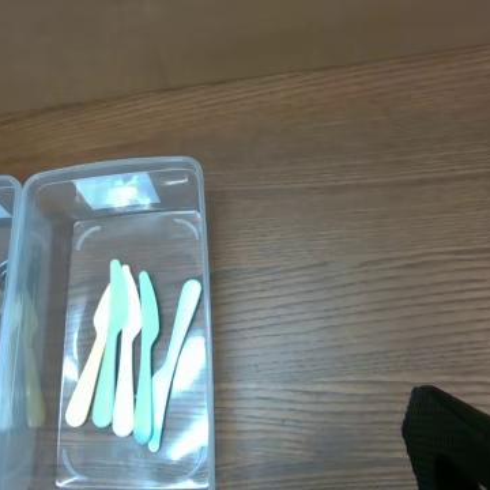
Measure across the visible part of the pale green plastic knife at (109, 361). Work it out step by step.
Actual size ≈ 16.7 cm
Endpoints: (102, 427), (121, 267)
Size in pixels = √((121 − 102)² + (427 − 267)²) = 161 px
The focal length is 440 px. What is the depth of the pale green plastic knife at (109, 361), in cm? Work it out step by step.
Depth = focal length × actual size ÷ size in pixels = 440 × 16.7 ÷ 161 = 45.6 cm
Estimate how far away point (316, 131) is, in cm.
53.3
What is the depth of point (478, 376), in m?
0.409
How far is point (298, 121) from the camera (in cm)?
54.2
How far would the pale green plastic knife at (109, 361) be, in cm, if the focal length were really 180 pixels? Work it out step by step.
Depth = focal length × actual size ÷ size in pixels = 180 × 16.7 ÷ 161 = 18.7 cm
